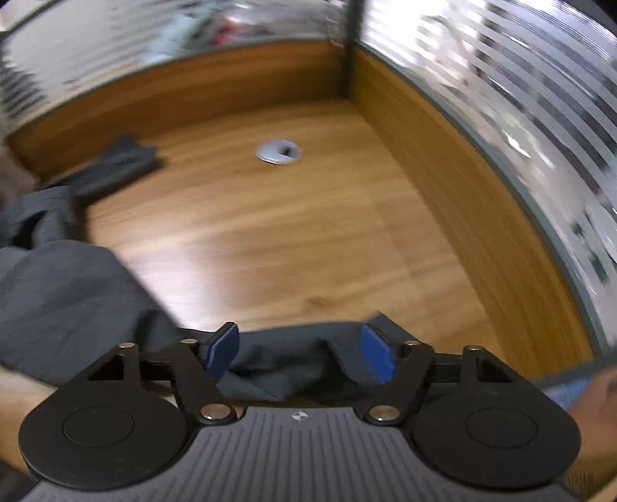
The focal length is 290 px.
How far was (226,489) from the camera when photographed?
0.034m

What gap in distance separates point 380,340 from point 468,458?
6.9 cm

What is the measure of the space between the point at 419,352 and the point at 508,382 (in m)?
0.032

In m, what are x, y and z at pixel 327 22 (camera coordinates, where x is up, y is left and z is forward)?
(0.437, -0.029, 0.386)

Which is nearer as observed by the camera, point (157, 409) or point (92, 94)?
point (157, 409)

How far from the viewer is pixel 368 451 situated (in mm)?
44

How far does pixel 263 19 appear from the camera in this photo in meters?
0.365

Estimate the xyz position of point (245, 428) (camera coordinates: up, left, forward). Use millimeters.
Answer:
(-33, 13, 50)

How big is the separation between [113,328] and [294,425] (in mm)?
257

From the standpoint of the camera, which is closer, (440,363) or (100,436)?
(100,436)

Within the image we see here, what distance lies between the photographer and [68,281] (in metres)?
0.236

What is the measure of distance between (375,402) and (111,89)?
0.563m

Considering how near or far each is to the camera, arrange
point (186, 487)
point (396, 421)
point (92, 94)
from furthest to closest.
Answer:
1. point (92, 94)
2. point (396, 421)
3. point (186, 487)

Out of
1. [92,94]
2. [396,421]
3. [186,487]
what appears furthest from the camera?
[92,94]

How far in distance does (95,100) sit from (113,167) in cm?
13.8

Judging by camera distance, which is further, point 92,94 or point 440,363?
point 92,94

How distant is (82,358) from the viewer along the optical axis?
207 mm

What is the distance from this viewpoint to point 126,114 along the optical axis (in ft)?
1.284

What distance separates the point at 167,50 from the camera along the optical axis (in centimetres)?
34.8

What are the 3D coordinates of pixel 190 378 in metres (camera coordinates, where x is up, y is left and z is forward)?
(-0.031, 0.033, 0.068)

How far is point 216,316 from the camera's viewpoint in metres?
0.252

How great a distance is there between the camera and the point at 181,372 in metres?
0.070

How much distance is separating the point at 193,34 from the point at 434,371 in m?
0.564
